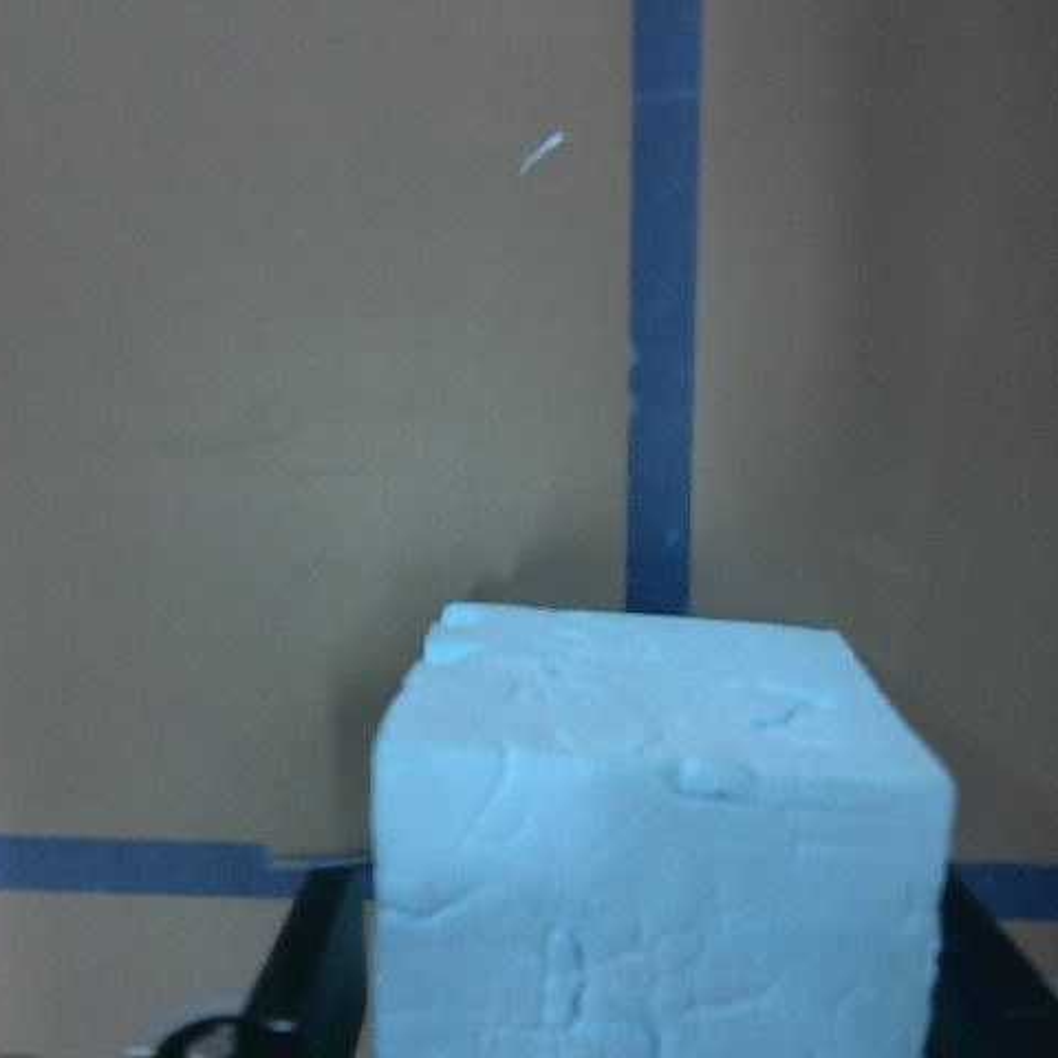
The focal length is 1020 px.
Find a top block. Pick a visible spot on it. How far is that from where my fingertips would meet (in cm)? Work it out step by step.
Where the fingertips would meet: at (623, 899), depth ≈ 16.0 cm
Top block: at (662, 832), depth ≈ 10.3 cm
Forward = object depth − fingertip depth = 10.3 − 16.0 = -5.7 cm
Right of the fingertips ≈ -0.1 cm
Down from the fingertips ≈ -2.7 cm
Distance = √(forward² + right² + down²) = √((-5.7)² + (-0.1)² + (-2.7)²) = 6.3 cm
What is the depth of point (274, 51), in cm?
14.9
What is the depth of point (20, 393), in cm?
16.0
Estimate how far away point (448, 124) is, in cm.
15.0
